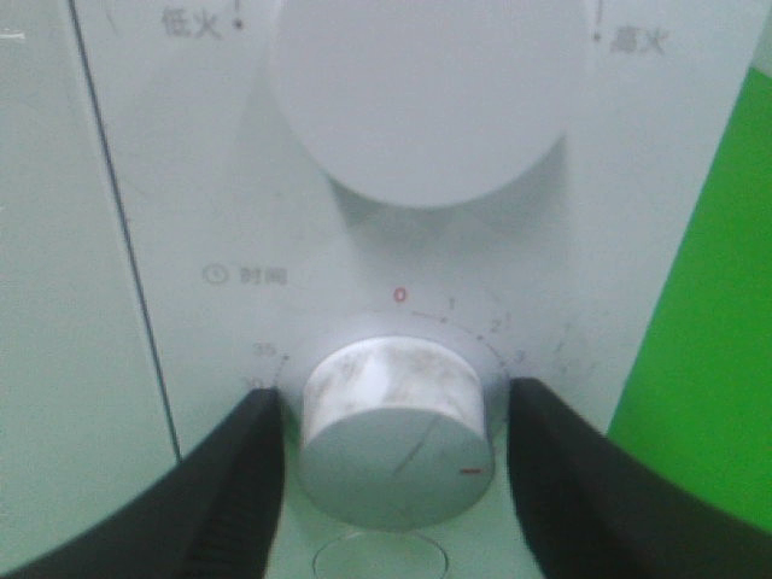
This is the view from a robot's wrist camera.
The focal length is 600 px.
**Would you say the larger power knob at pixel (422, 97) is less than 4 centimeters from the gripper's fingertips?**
No.

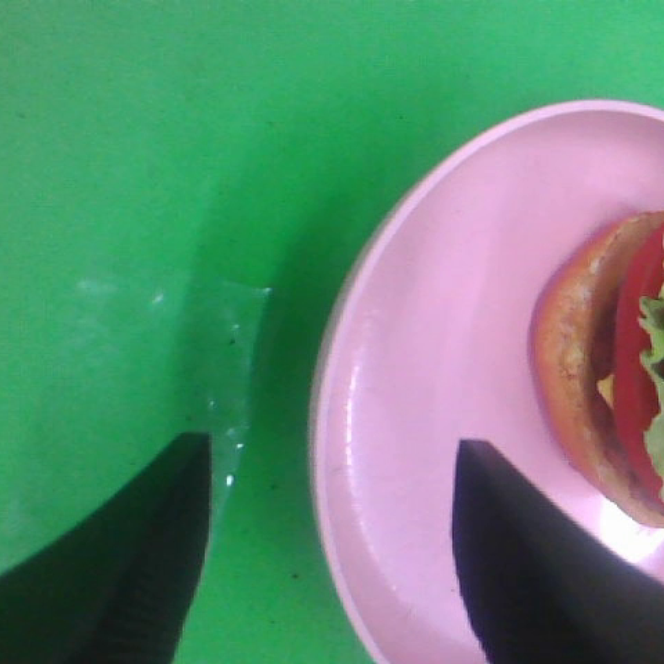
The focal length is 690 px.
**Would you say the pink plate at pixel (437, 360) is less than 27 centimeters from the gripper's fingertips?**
Yes.

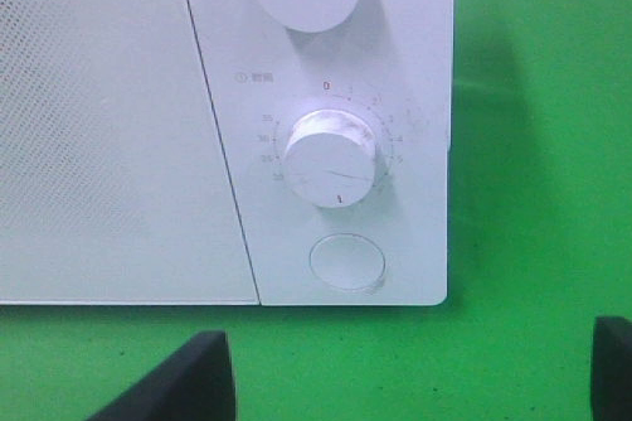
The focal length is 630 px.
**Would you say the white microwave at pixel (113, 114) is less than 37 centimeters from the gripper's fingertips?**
Yes.

